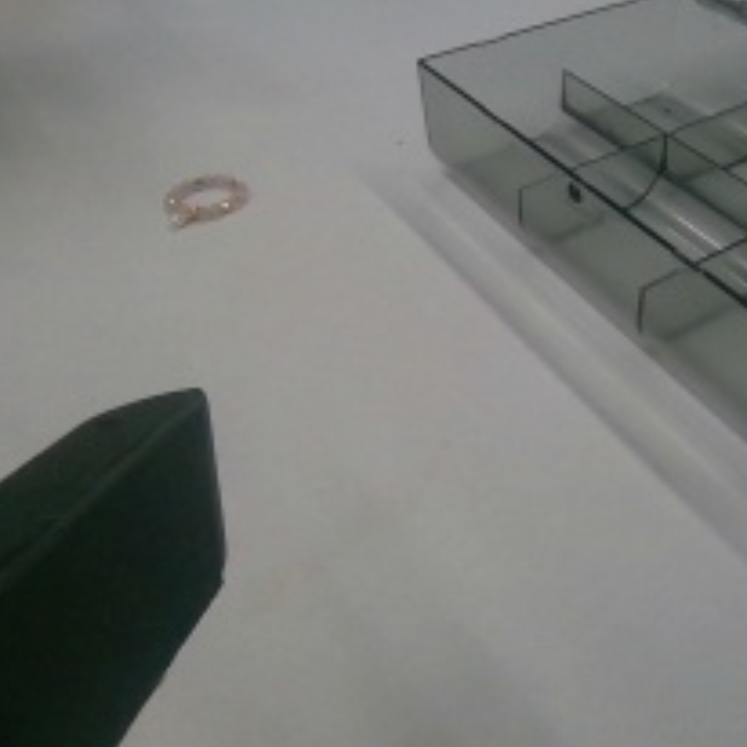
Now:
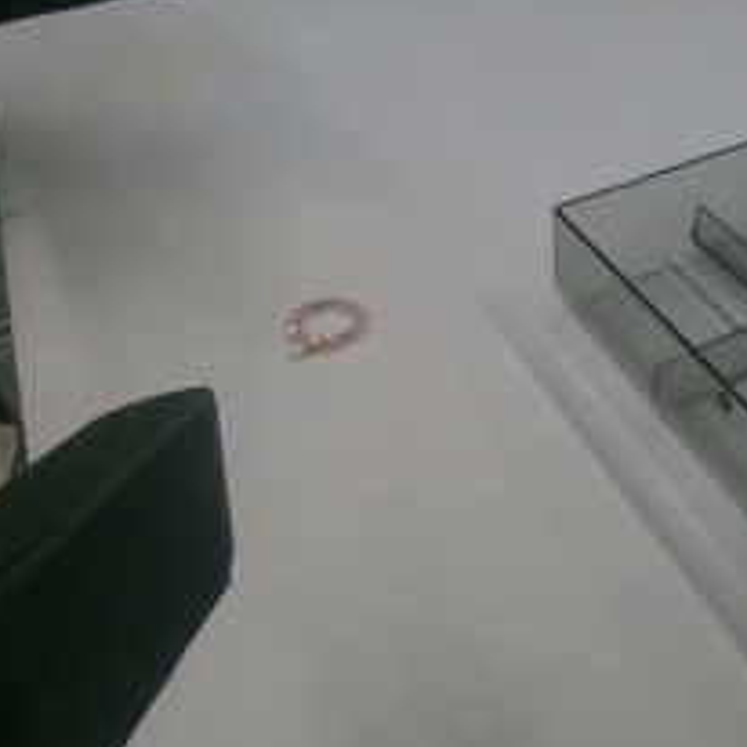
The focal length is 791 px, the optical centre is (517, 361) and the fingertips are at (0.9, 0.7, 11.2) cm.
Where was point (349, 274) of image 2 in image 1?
[229, 156]
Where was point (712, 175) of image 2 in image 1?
[574, 38]
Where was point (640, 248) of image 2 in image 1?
[511, 108]
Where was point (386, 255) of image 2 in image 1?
[266, 140]
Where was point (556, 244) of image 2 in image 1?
[424, 96]
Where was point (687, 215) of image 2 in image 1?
[555, 82]
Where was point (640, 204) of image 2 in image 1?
[505, 65]
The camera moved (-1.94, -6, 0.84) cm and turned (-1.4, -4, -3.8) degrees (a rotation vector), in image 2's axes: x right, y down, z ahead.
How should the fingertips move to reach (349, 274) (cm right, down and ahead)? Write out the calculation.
Same point in image 1: (229, 156)
Lens distortion: small
With the camera's turn undone = (229, 156) rotated by (1.4, 4, 3.8) degrees = (303, 123)
Disparity in y = 123 − 274 = -151 px
Pixels from centre = 123 − 361 = -238 px
Depth = (focal length × move down − pixels from centre × move ahead) ÷ disparity = (791 × (-6) − (-238) × 0.84) ÷ (-151) = (-4746 − (-199.92)) ÷ (-151) = -4546.08 ÷ (-151) = 30.1 cm
Right of the camera = (x − centre x) × depth ÷ focal length = (349 − 517) × 30.1 ÷ 791 = -6.4 cm
Down from the camera = (y − centre y) × depth ÷ focal length = (274 − 361) × 30.1 ÷ 791 = -3.3 cm
Offset = (right, down, depth) − fingertips = (-6.4, -3.3, 30.1) − (0.9, 0.7, 11.2) = (-7.3, -4.0, 18.9) cm
Between the fingers? no
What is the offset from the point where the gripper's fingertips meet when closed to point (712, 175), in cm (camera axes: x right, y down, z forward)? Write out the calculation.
Same point in image 1: (574, 38)
Lens distortion: small
With the camera's turn undone = (574, 38) rotated by (1.4, 4, 3.8) degrees = (653, 19)
Disparity in y = 19 − 175 = -156 px
Pixels from centre = 19 − 361 = -342 px
Depth = (focal length × move down − pixels from centre × move ahead) ÷ disparity = (791 × (-6) − (-342) × 0.84) ÷ (-156) = (-4746 − (-287.28)) ÷ (-156) = -4458.72 ÷ (-156) = 28.6 cm
Right of the camera = (x − centre x) × depth ÷ focal length = (712 − 517) × 28.6 ÷ 791 = 7.1 cm
Down from the camera = (y − centre y) × depth ÷ focal length = (175 − 361) × 28.6 ÷ 791 = -6.7 cm
Offset = (right, down, depth) − fingertips = (7.1, -6.7, 28.6) − (0.9, 0.7, 11.2) = (6.2, -7.4, 17.4) cm
Between the fingers? no
